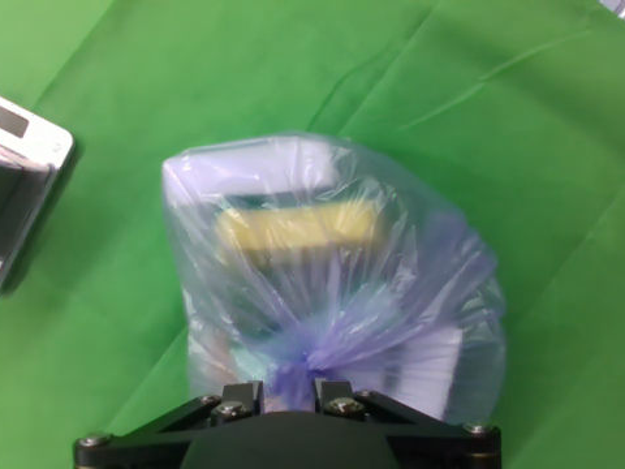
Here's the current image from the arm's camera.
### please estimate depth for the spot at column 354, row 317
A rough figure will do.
313 mm.

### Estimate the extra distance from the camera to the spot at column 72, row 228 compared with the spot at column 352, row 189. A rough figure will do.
101 mm.

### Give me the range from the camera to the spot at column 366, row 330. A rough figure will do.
313 mm.

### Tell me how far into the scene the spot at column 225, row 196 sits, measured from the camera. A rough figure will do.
327 mm.

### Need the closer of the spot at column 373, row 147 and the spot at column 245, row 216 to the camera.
The spot at column 245, row 216.

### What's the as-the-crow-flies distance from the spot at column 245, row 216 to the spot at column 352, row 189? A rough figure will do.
62 mm.

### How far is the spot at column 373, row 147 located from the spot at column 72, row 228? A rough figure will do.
218 mm.

